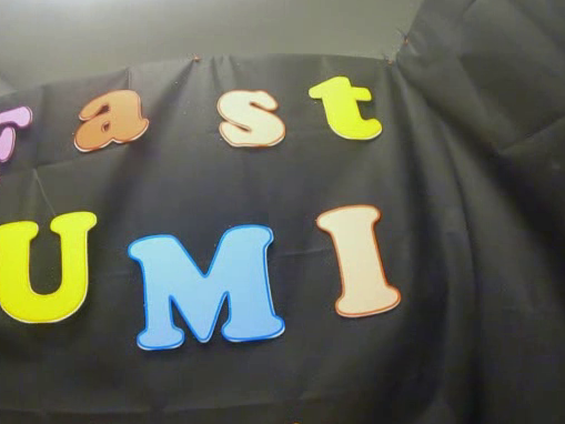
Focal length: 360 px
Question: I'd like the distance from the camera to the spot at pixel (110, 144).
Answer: approx. 0.883 m

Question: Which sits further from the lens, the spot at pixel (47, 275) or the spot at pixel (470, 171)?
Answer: the spot at pixel (470, 171)

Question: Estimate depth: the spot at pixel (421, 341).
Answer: approx. 0.769 m

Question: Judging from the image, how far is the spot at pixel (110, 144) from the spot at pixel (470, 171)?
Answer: approx. 0.932 m

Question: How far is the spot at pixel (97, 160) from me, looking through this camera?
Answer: approx. 0.858 m

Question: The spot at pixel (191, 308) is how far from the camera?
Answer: approx. 0.733 m

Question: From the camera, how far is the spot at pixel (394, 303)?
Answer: approx. 0.796 m

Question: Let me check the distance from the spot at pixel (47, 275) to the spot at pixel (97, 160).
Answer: approx. 0.368 m

